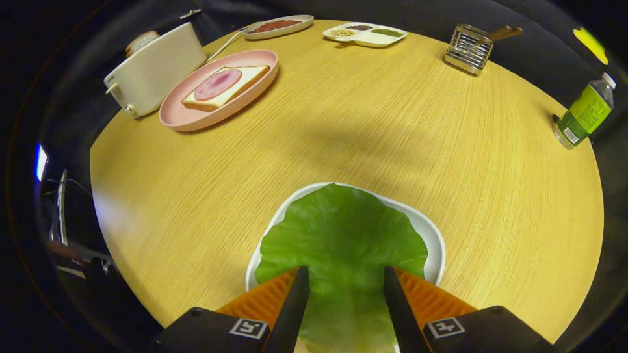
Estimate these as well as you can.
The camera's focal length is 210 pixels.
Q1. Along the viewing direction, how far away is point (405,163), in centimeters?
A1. 19.1 centimeters

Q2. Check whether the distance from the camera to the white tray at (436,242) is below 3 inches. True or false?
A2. False

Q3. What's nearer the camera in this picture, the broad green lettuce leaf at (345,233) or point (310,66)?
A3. The broad green lettuce leaf at (345,233)

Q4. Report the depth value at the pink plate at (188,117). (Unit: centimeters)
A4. 28.3 centimeters

